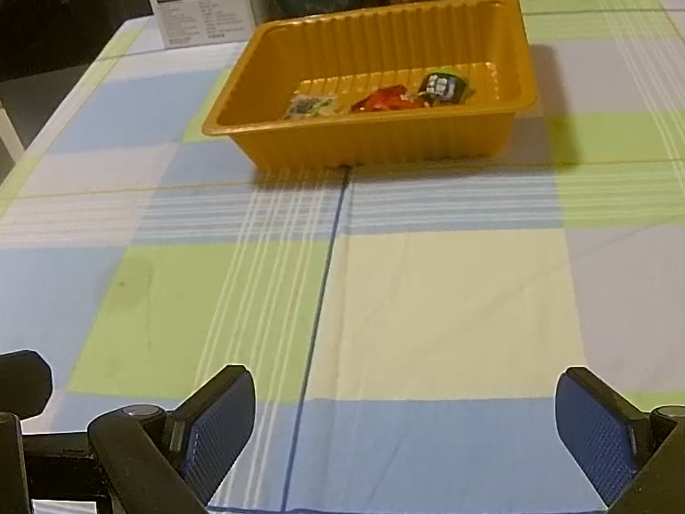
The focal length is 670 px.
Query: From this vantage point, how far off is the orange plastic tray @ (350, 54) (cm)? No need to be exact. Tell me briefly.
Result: In camera coordinates, the orange plastic tray @ (350, 54) has a depth of 68 cm.
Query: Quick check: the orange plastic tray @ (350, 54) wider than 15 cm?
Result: yes
